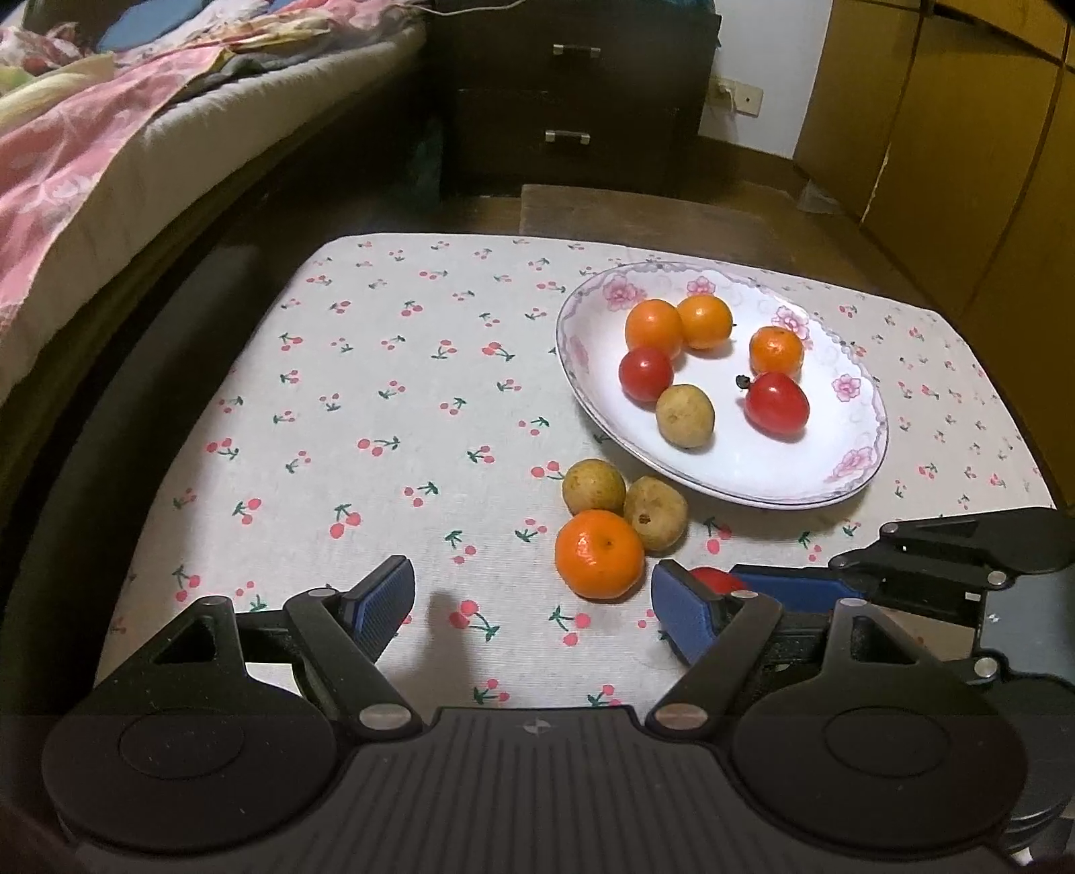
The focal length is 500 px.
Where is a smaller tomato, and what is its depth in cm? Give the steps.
Location: (647, 374)
Opposite edges: (625, 392), (664, 353)
Apparent size = sqrt((664 - 625)^2 + (392 - 353)^2) = 55 px
Real size ≈ 2.7 cm
Distance from the camera = focal length * real size / apparent size = 500 * 2.7 / 55 = 24.5 cm
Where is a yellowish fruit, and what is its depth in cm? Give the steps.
Location: (591, 483)
Opposite edges: (561, 487), (625, 486)
Apparent size = sqrt((625 - 561)^2 + (487 - 486)^2) = 64 px
Real size ≈ 2.5 cm
Distance from the camera = focal length * real size / apparent size = 500 * 2.5 / 64 = 19.5 cm
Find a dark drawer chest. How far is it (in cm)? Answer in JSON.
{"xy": [554, 92], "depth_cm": 81.1}
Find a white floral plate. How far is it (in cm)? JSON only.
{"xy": [752, 468], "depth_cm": 22.7}
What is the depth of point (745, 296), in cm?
29.3
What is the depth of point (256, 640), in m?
0.081
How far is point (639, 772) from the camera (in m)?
0.048
